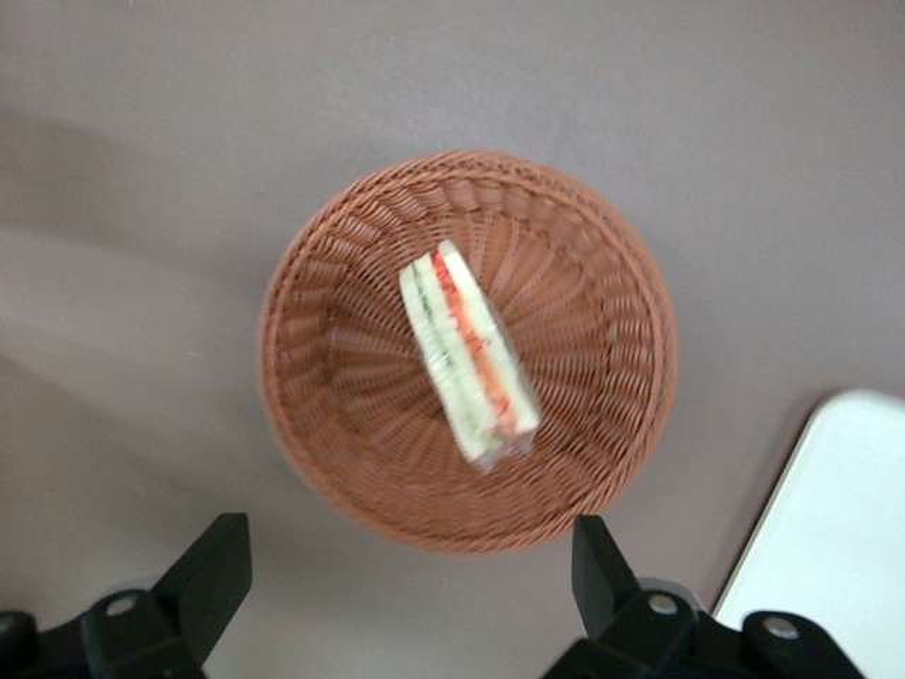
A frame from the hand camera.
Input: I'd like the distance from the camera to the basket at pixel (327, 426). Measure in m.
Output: Somewhere near 0.42 metres.
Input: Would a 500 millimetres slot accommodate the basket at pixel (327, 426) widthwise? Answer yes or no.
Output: yes
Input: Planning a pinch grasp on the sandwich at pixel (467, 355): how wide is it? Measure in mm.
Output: Roughly 52 millimetres.
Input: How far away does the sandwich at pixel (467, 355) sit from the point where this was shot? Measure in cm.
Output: Maybe 34 centimetres.
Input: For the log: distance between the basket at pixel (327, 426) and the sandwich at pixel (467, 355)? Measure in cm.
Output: My estimate is 15 centimetres.
